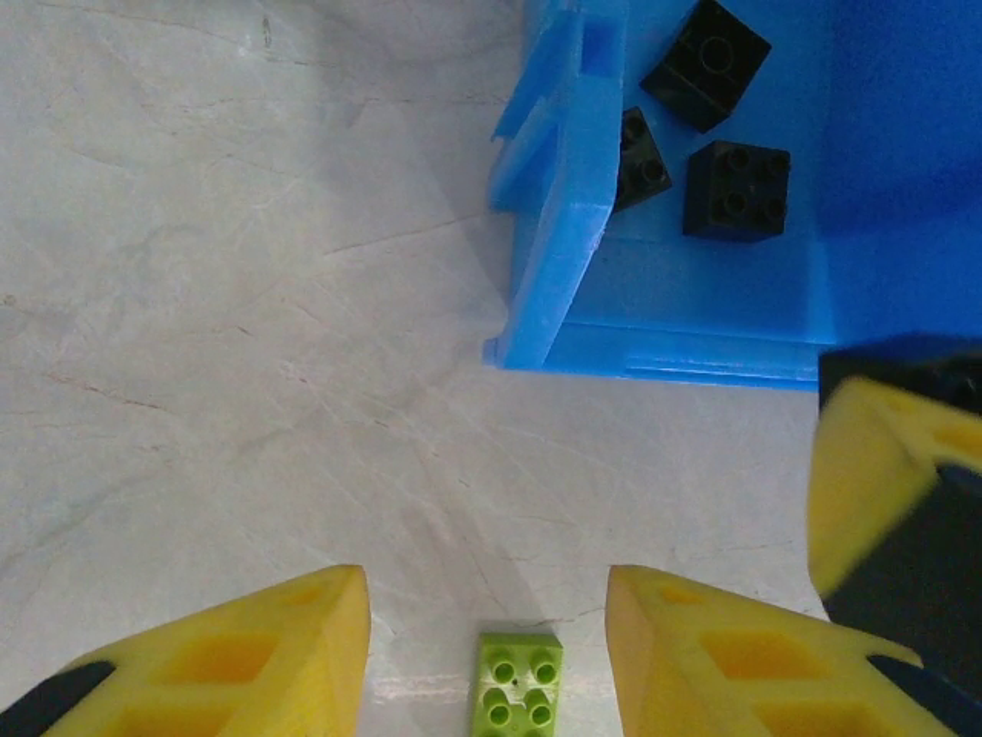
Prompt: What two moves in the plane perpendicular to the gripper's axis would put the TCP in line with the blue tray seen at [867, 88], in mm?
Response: Aligning the claw with the blue tray seen at [867, 88] in gripper coordinates takes 147 mm right and 69 mm up.

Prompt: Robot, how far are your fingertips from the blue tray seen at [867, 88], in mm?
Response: Measured at the fingertips, my distance to the blue tray seen at [867, 88] is 245 mm.

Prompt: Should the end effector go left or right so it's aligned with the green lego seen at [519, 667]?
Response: Compared with the jaws, the green lego seen at [519, 667] is off to the right.

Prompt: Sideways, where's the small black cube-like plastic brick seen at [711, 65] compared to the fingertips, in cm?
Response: The left-right offset of the small black cube-like plastic brick seen at [711, 65] with respect to the end effector is 8.4 cm right.

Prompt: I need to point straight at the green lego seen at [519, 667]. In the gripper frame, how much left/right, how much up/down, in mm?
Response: To line the gripper up with the green lego seen at [519, 667] in its own frame, it should move 13 mm right and 126 mm down.

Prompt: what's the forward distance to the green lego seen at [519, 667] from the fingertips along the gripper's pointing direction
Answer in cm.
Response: The remaining forward travel before the fingers are even with the green lego seen at [519, 667] is 8.5 cm.

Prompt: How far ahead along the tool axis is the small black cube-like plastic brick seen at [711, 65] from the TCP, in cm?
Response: The approach depth from the fingertips to the small black cube-like plastic brick seen at [711, 65] is about 17.7 cm.

